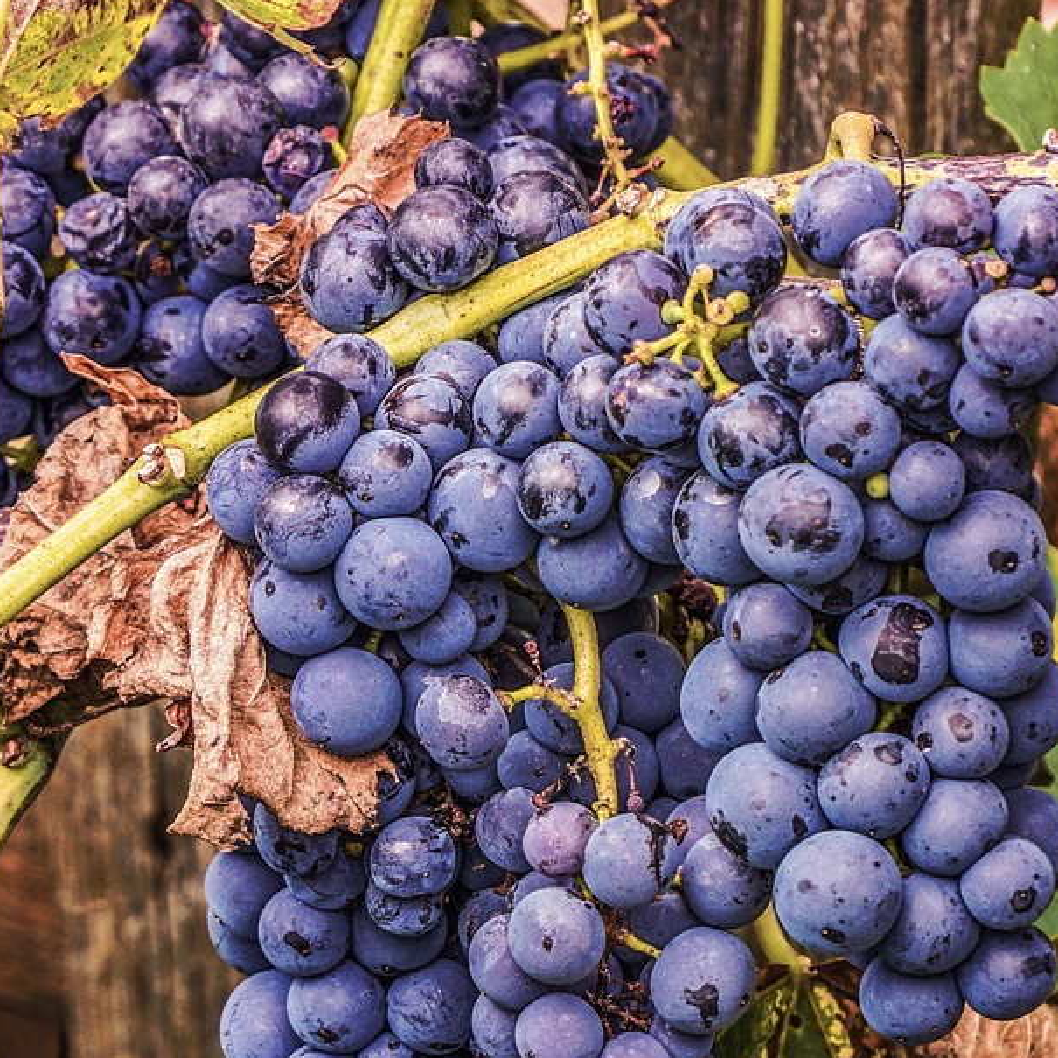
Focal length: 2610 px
Question: Report the depth value at the dried brown leaf @ (163, 637). Roughly is fine.
Answer: The dried brown leaf @ (163, 637) sits 0.38 m from the camera.

Question: Give the depth of the grape bunch @ (646, 705) relative to the camera. Roughly is fine.
Answer: The grape bunch @ (646, 705) is at a depth of 0.38 m.

Question: i need the depth for pixel (548, 723)
Roughly is fine.
Answer: The camera is separated from pixel (548, 723) by 0.37 m.

Question: Pixel (649, 369) — depth? Roughly is fine.
Answer: Pixel (649, 369) sits 0.35 m from the camera.

